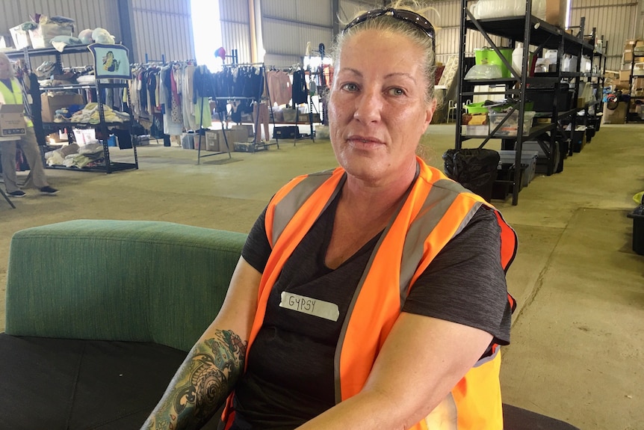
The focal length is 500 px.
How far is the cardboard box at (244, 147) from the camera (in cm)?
932.0
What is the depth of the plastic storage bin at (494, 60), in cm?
469.9
